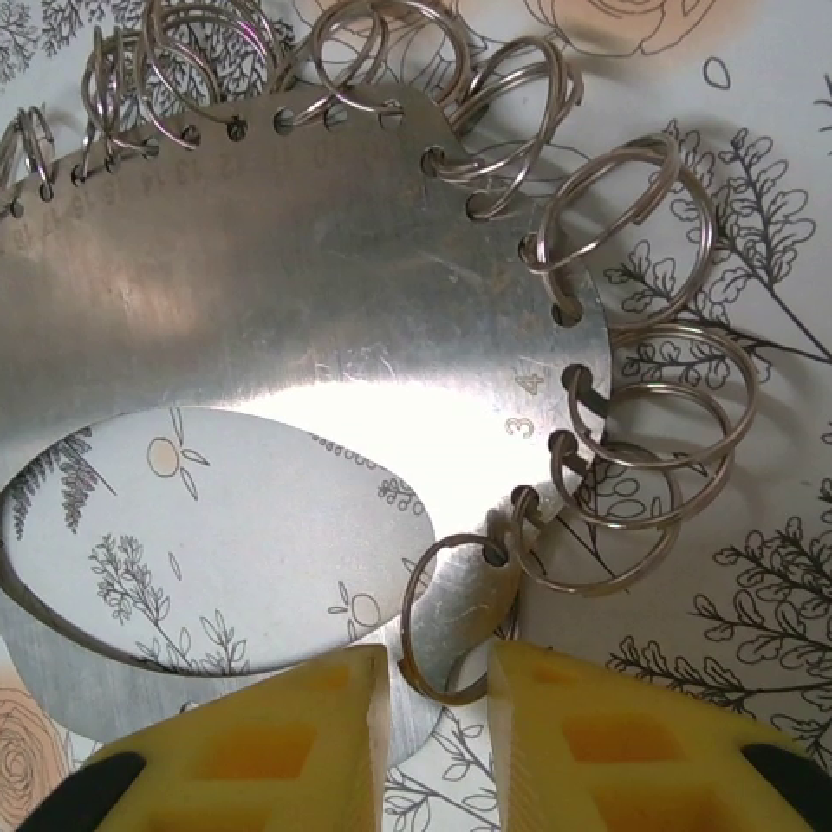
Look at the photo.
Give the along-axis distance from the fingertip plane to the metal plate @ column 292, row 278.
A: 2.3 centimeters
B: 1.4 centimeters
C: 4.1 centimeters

C: 4.1 centimeters

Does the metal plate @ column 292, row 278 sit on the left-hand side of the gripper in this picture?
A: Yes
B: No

A: Yes

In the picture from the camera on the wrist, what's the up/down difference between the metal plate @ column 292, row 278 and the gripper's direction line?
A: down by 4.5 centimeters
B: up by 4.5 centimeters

B: up by 4.5 centimeters

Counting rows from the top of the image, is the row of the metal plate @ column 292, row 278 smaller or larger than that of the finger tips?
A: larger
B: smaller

B: smaller

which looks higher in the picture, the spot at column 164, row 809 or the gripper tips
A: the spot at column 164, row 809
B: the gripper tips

B: the gripper tips

